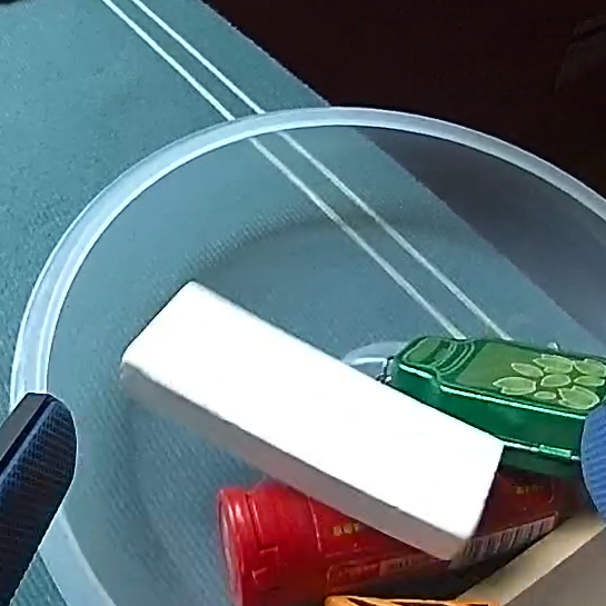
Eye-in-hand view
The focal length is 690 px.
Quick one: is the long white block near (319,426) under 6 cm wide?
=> Yes.
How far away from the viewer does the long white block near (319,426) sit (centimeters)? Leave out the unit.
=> 15
